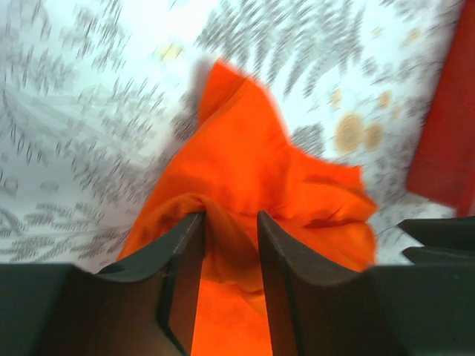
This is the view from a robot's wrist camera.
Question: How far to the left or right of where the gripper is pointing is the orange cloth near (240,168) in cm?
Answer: right 0.7 cm

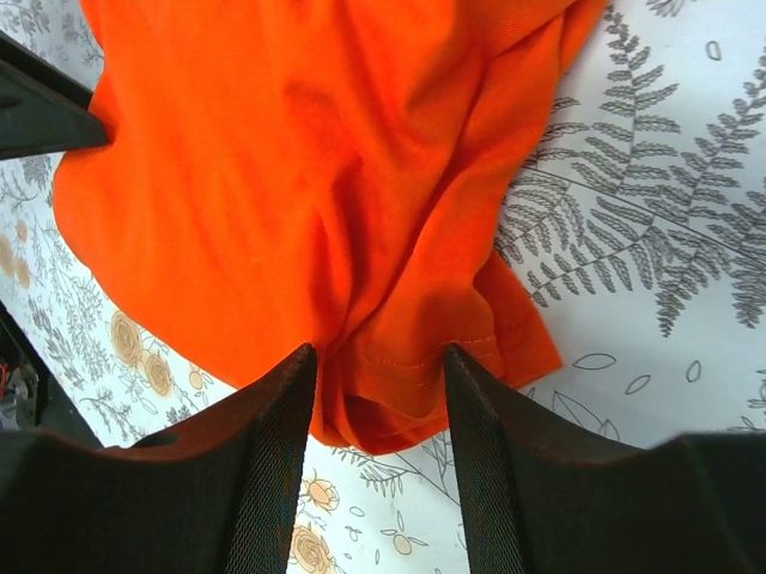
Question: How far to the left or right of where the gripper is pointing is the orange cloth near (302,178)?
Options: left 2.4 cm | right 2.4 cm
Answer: left 2.4 cm

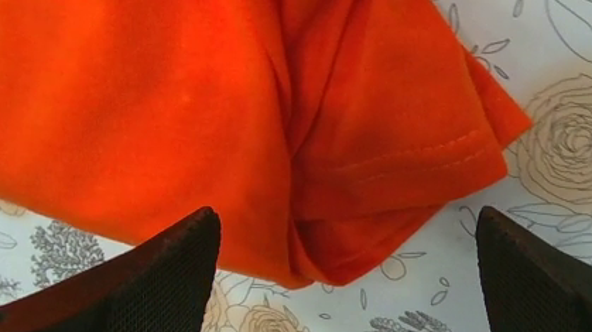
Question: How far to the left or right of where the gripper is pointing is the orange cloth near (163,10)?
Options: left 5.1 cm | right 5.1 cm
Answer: left 5.1 cm

